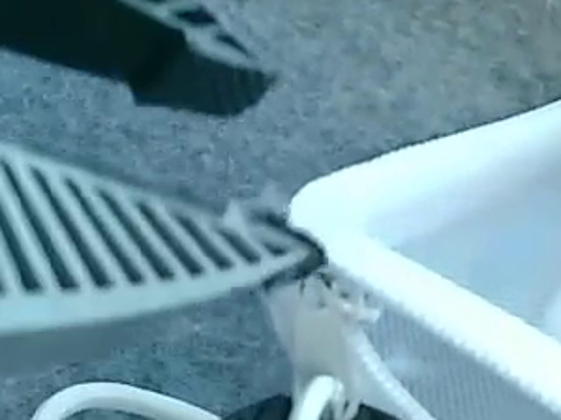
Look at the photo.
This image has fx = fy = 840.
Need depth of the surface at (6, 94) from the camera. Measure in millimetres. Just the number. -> 271
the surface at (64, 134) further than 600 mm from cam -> no
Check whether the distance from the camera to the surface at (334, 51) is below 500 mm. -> yes
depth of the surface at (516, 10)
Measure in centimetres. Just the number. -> 33.7
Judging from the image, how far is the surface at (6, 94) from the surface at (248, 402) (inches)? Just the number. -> 5.0
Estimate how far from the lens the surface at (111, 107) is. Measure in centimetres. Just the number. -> 27.3
